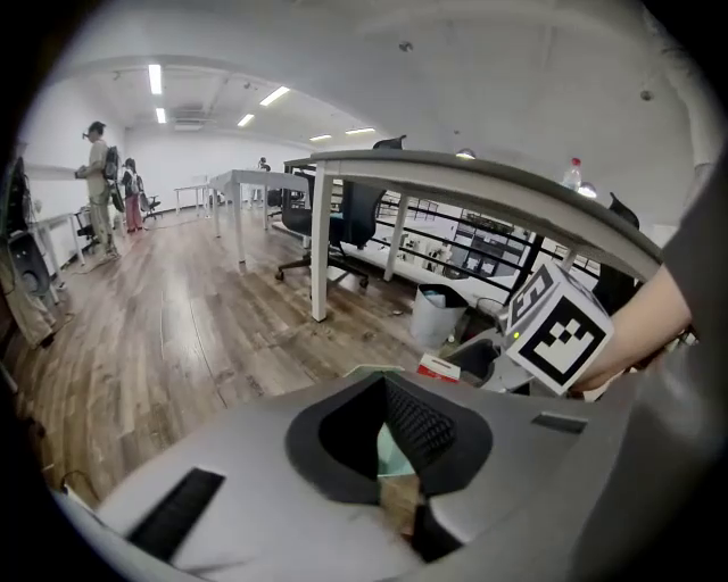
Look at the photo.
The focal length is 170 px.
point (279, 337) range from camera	69 centimeters.
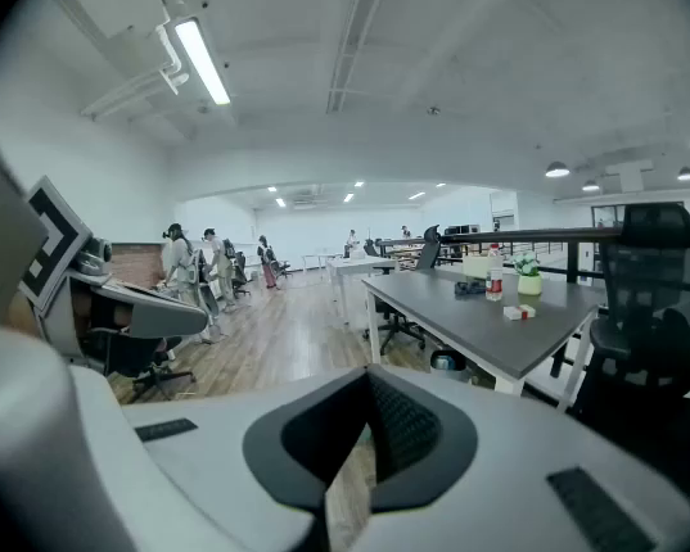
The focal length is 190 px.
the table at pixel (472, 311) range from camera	57 centimeters.
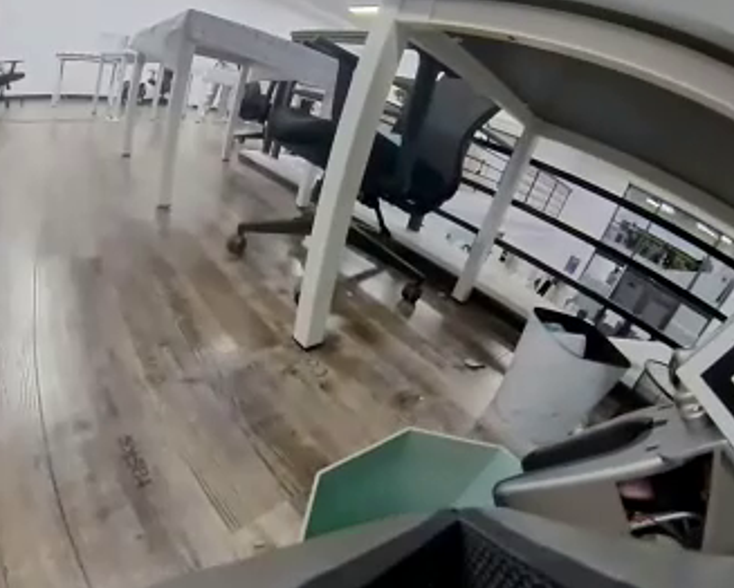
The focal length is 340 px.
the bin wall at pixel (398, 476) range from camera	27 centimeters.
